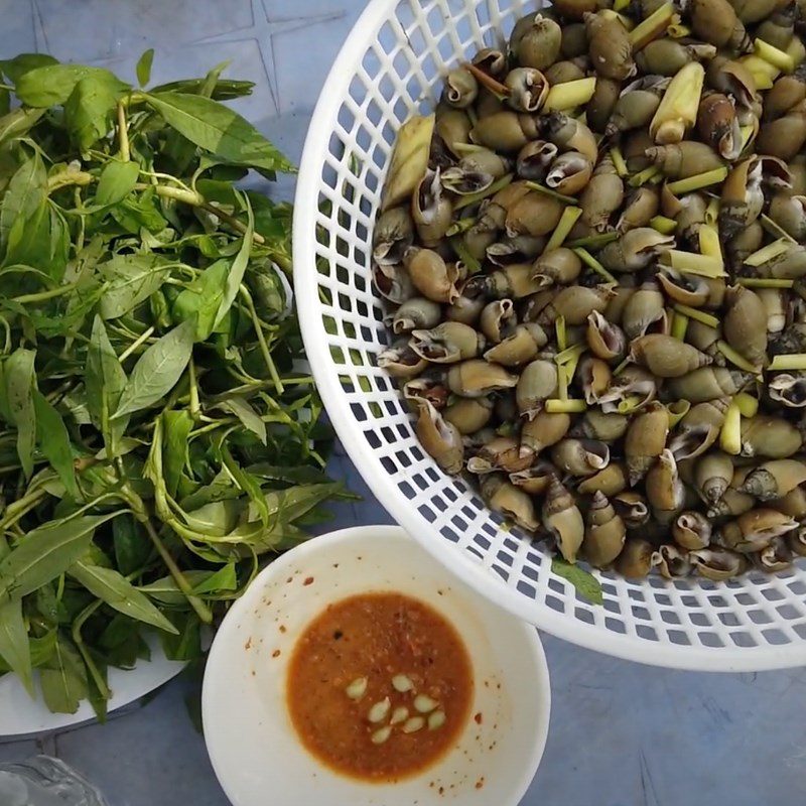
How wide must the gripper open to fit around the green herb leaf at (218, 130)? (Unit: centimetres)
1.7 cm
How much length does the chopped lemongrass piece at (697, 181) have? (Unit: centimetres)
2.1 cm
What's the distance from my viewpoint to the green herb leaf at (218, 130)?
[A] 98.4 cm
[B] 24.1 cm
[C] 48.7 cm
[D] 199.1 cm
C
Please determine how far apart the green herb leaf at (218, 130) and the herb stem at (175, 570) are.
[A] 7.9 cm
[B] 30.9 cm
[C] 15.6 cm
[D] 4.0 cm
C
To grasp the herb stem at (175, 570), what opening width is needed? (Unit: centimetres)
0.4 cm
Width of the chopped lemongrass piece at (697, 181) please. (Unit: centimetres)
0.5 cm
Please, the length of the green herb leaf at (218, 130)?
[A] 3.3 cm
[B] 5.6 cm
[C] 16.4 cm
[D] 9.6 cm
B
